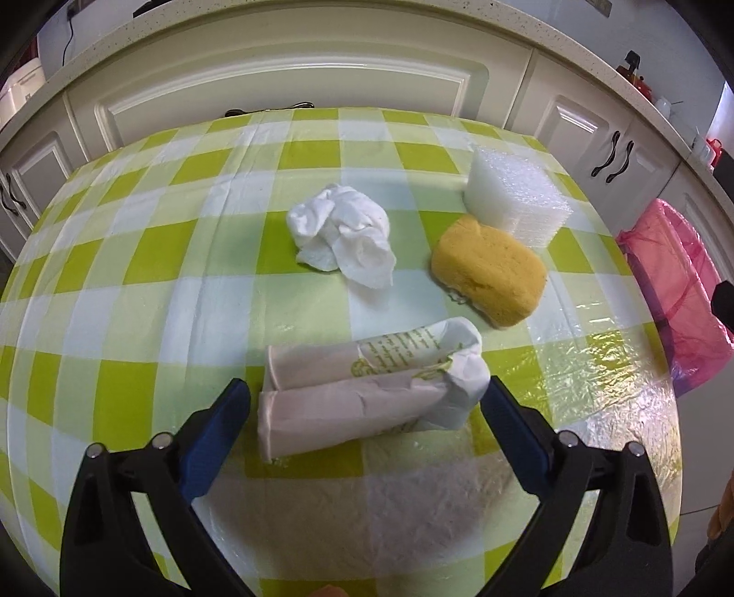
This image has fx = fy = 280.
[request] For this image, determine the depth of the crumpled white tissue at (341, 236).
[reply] 14.1cm.
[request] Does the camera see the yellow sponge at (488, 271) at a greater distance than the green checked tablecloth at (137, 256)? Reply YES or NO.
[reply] NO.
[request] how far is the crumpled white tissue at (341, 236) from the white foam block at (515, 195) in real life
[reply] 11.3cm.
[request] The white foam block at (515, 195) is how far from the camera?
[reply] 15.2cm.
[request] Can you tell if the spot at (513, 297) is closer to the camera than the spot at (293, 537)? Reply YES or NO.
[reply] NO.
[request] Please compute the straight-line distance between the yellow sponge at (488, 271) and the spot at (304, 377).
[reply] 10.7cm.
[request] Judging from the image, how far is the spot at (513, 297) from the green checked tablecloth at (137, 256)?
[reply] 25.9cm.
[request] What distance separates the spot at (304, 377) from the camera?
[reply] 10.8cm.
